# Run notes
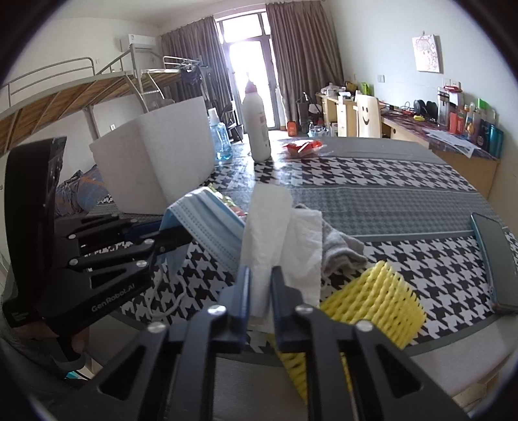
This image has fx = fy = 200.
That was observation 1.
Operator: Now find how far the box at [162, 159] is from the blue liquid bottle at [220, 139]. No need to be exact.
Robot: 0.21 metres
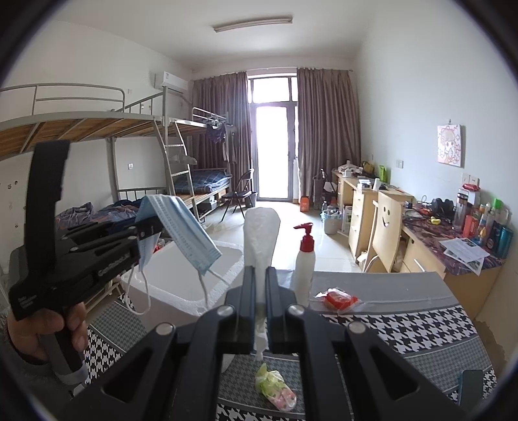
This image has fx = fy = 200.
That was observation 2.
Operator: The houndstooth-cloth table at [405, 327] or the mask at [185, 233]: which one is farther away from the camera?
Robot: the houndstooth-cloth table
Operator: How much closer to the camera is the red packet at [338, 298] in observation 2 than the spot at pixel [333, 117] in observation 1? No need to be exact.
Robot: 1.80 metres
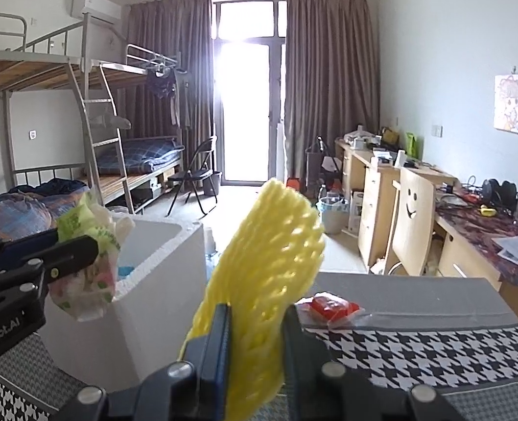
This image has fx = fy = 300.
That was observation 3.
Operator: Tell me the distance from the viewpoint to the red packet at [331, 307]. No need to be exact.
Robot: 0.42 metres
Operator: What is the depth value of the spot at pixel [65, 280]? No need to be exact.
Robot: 0.14 metres
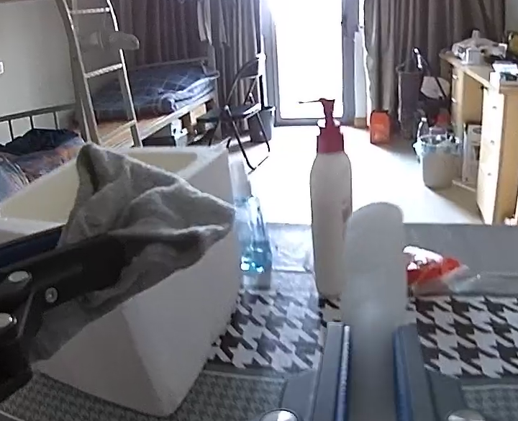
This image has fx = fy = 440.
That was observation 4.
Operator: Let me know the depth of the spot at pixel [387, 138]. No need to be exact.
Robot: 3.31 metres
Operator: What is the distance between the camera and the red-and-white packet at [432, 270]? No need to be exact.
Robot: 0.41 metres
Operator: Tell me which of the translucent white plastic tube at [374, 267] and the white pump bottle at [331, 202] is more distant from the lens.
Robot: the white pump bottle
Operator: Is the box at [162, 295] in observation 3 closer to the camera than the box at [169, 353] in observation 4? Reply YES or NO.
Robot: YES
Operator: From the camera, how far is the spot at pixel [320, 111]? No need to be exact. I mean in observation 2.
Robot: 3.12 metres
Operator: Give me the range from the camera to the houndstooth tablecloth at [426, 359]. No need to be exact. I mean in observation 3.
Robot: 0.33 metres
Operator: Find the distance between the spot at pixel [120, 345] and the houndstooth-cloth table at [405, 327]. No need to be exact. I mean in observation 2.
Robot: 0.59 metres
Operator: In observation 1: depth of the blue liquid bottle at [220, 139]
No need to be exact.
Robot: 0.43 metres
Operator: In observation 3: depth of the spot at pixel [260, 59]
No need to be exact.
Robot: 3.55 metres
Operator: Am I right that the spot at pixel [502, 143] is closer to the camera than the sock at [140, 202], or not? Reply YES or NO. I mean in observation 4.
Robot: NO
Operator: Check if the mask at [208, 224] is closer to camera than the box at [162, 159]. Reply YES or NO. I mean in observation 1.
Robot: YES
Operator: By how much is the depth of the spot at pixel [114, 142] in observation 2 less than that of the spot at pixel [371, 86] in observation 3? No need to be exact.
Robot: 1.37 metres
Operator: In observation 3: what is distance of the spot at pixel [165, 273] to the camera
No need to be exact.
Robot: 0.27 metres
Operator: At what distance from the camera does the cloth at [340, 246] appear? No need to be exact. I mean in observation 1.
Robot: 0.15 metres
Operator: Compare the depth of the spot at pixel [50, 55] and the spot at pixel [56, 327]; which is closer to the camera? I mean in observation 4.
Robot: the spot at pixel [56, 327]
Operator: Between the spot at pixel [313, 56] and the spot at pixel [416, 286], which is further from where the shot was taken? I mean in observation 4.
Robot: the spot at pixel [313, 56]
